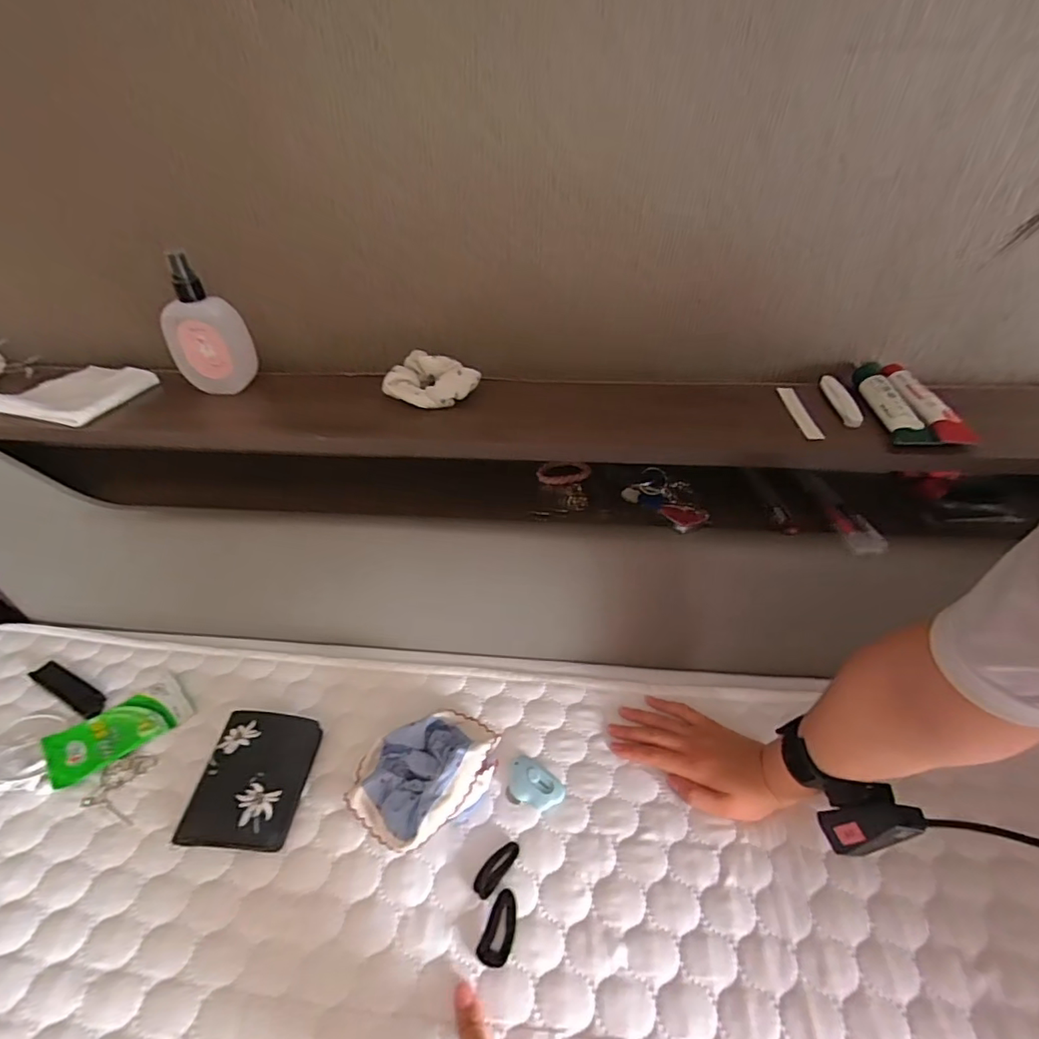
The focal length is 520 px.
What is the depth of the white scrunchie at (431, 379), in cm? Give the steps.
Endpoints: (392, 368), (468, 395)
Actual size ≈ 7.7 cm
Size in pixels = √((468 − 392)² + (395 − 368)²) = 81 px
Distance = focal length × actual size ÷ size in pixels = 520 × 7.7 ÷ 81 = 49.4 cm
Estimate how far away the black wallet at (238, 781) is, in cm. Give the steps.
Endpoints: (272, 712), (224, 848)
Actual size ≈ 13.5 cm
Size in pixels = √((272 − 224)² + (848 − 712)²) = 144 px
Distance = focal length × actual size ÷ size in pixels = 520 × 13.5 ÷ 144 = 48.8 cm
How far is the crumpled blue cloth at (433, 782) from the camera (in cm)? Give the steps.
Endpoints: (362, 824), (488, 726)
Actual size ≈ 14.5 cm
Size in pixels = √((488 − 362)² + (824 − 726)²) = 160 px
Distance = focal length × actual size ÷ size in pixels = 520 × 14.5 ÷ 160 = 47.1 cm
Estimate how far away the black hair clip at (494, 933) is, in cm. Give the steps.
Endpoints: (512, 891), (484, 966)
Actual size ≈ 6.3 cm
Size in pixels = √((512 − 484)² + (966 − 891)²) = 80 px
Distance = focal length × actual size ÷ size in pixels = 520 × 6.3 ÷ 80 = 41.0 cm
